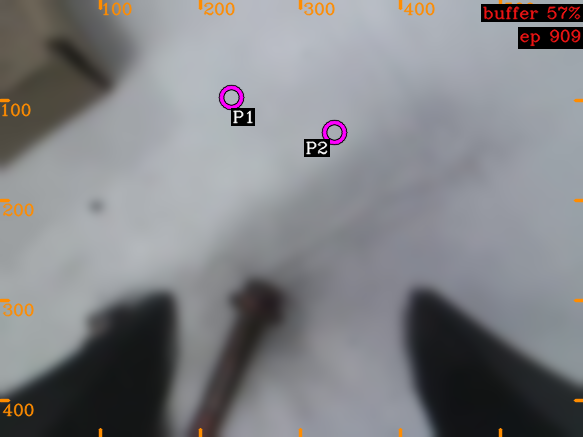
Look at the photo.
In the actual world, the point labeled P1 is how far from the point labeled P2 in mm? 43 mm
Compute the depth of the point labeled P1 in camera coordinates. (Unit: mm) 178 mm
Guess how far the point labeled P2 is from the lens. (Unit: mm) 174 mm
